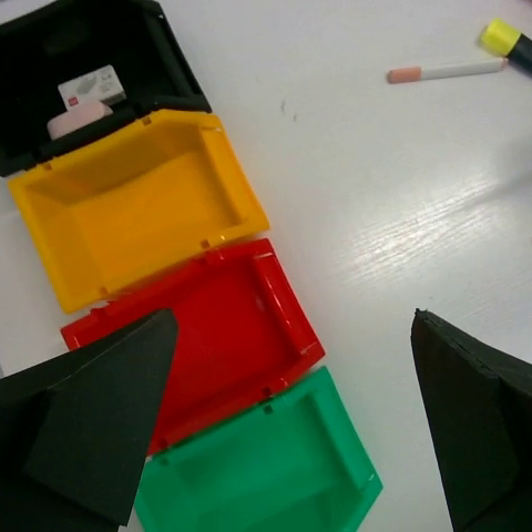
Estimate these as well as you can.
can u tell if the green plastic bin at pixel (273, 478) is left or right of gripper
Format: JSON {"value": "left"}
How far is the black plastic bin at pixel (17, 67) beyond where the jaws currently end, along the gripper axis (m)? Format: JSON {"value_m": 0.313}
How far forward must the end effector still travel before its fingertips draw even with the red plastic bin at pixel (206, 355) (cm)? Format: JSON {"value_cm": 12.0}
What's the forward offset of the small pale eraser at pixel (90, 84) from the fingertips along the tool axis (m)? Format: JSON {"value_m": 0.319}
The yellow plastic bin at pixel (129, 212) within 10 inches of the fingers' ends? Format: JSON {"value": false}
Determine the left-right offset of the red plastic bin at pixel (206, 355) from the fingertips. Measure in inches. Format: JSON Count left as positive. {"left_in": 3.5}
